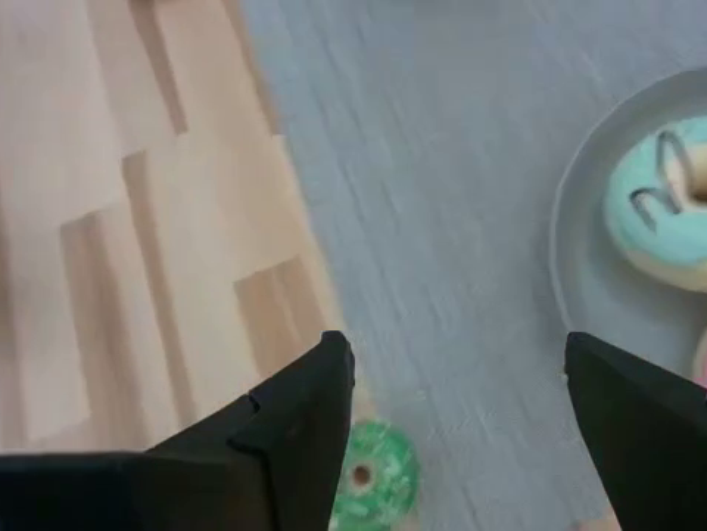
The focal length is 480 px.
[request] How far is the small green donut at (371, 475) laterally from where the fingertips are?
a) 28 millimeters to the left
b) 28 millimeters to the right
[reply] a
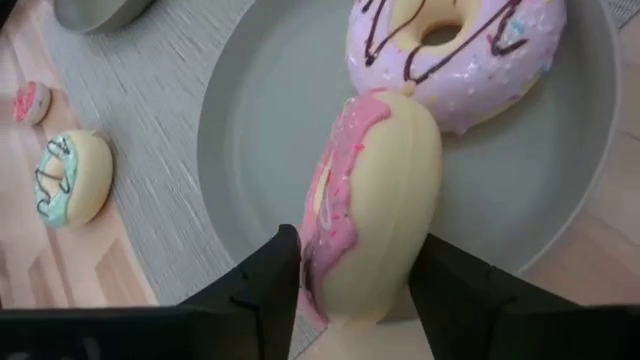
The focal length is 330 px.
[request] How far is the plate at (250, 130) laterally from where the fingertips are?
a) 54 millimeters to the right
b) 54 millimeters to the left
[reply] b
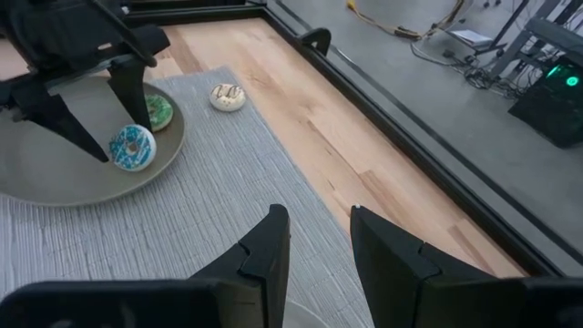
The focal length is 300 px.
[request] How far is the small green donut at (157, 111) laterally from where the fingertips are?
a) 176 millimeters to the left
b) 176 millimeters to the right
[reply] a
